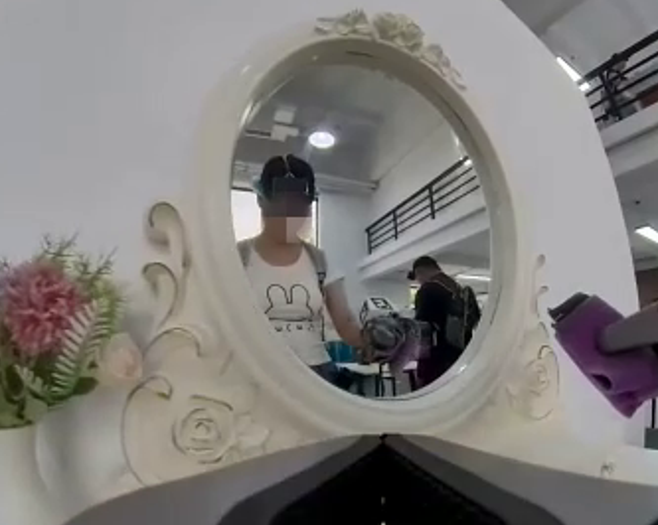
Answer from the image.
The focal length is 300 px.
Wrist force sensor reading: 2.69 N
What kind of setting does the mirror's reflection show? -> It shows an indoor space with white walls, ceiling lights and an upper level with a black railing.
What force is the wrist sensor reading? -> 2.69 N
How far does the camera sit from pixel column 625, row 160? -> 77.0 inches
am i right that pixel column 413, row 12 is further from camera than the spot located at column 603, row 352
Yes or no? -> yes
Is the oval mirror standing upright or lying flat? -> The oval mirror is standing upright.
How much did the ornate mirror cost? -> The photo can't tell its price.
